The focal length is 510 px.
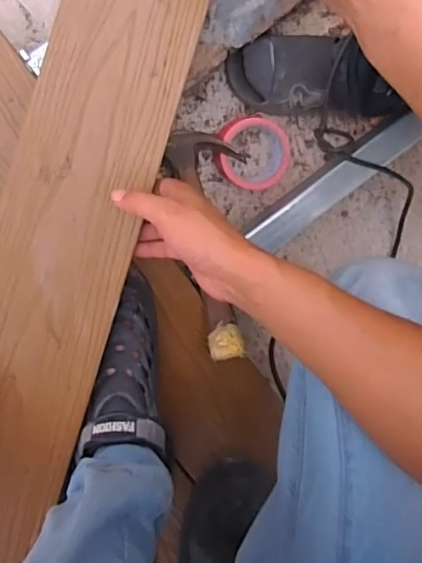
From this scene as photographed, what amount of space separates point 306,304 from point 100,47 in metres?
0.30

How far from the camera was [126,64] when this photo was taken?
455 millimetres

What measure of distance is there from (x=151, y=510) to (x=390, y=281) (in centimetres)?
27.7

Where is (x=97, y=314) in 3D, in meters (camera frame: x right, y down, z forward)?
(-0.114, 0.028, 0.527)

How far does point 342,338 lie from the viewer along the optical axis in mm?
394

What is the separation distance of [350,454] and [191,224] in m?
0.21

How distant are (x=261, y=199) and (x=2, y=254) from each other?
38.4 centimetres

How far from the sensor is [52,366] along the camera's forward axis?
1.763ft

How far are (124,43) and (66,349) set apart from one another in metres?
0.31

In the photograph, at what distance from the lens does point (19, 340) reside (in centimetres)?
52.6

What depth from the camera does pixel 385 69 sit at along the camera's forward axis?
1.161 ft

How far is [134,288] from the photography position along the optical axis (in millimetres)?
561

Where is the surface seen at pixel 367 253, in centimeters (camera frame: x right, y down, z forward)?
(23.3, -5.0, 80.4)

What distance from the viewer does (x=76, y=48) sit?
0.44 metres

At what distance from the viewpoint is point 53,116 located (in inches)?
18.14

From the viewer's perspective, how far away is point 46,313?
20.48 inches

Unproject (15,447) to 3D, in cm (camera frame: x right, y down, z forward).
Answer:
(-19.7, 15.7, 55.7)

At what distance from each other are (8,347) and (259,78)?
449 mm
